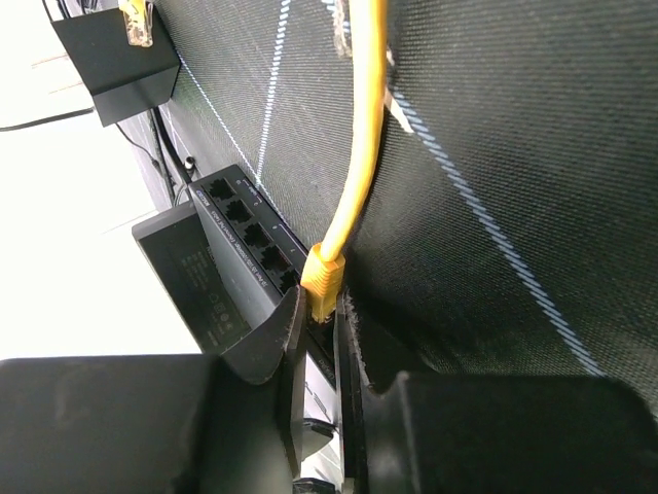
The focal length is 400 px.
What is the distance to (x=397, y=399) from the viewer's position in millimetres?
38

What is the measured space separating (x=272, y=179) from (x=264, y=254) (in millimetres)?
31

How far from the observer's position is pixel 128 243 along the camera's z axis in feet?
3.323

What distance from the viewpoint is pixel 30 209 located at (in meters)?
0.780

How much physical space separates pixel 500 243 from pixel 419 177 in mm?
22

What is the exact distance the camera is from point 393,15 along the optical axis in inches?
2.76

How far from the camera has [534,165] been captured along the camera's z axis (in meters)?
0.061

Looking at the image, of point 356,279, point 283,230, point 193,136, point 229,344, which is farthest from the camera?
point 229,344

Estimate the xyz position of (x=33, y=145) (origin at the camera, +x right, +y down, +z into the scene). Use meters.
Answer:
(-0.483, -0.164, 0.647)

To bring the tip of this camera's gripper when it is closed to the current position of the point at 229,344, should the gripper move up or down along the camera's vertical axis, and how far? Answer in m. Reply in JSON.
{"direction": "down", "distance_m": 0.049}

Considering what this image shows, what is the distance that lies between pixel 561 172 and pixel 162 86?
210 millimetres

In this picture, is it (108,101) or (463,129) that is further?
(108,101)

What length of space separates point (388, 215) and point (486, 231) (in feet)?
0.104

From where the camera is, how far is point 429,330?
0.115m

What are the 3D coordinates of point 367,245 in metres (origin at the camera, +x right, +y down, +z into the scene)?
(0.011, 0.000, 0.122)

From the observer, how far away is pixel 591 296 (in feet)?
0.209

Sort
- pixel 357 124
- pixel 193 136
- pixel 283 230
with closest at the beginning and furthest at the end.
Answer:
pixel 357 124
pixel 283 230
pixel 193 136

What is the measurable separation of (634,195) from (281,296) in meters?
0.125

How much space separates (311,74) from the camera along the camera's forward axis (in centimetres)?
10.2

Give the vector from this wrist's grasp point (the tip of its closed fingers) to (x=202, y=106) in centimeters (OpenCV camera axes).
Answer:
(-6.1, -8.7, 4.9)

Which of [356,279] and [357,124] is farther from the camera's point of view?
[356,279]

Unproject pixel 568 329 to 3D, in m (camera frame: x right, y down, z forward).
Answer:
(0.042, 0.015, 0.071)

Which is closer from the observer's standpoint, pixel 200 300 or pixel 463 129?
pixel 463 129

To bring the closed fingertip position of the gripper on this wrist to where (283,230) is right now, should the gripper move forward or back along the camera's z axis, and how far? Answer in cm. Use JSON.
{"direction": "forward", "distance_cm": 2.5}

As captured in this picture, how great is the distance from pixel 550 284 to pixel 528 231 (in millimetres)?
11

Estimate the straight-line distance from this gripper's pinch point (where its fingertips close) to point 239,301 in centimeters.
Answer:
9.9

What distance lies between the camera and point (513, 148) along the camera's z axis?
63mm
